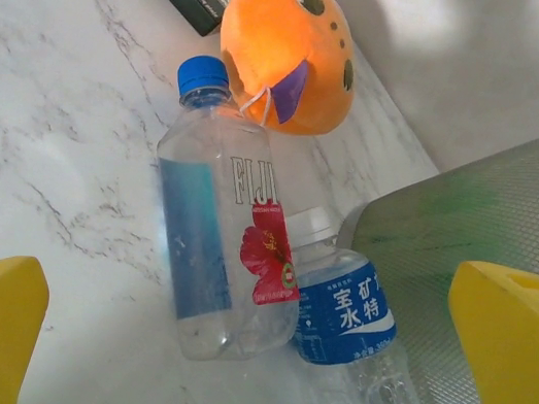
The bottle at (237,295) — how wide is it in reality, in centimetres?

approx. 6.0cm

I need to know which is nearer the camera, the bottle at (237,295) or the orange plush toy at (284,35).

the bottle

